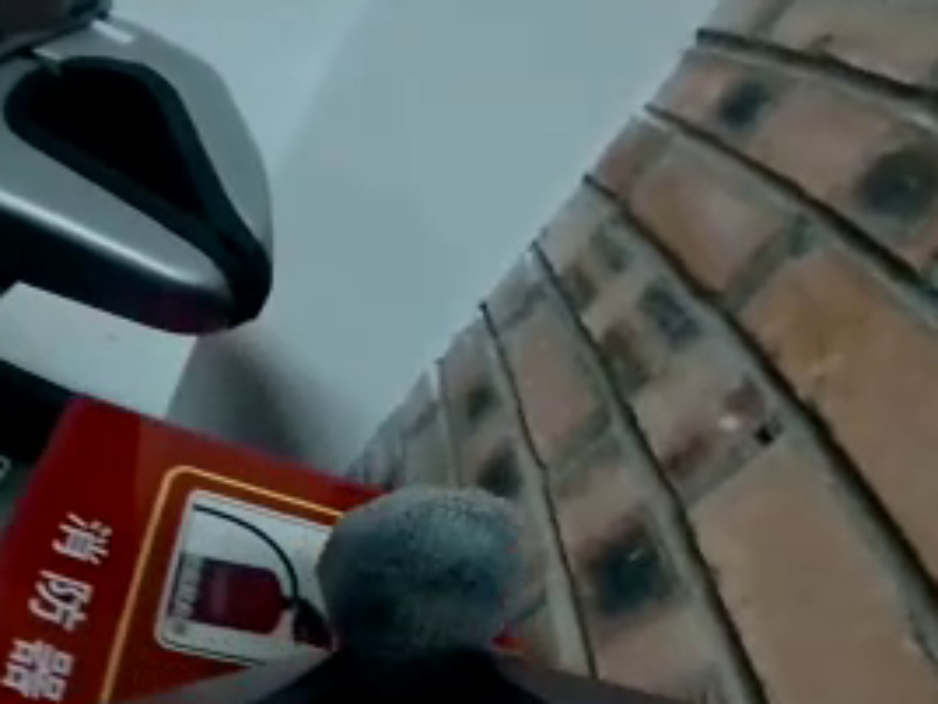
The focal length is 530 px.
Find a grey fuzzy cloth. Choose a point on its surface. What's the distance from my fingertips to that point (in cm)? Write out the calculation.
Where the fingertips would meet: at (381, 644), depth ≈ 10.7 cm
Grey fuzzy cloth: at (421, 565), depth ≈ 10.0 cm
Ahead = object depth − fingertip depth = 10.0 − 10.7 = -0.7 cm
Right of the fingertips ≈ 0.8 cm
Down from the fingertips ≈ -2.0 cm
Straight-line distance = √(ahead² + right² + down²) = √((-0.7)² + 0.8² + (-2.0)²) = 2.3 cm
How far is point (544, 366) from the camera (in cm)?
30.0
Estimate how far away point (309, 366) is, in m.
0.446
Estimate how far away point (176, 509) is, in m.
0.176
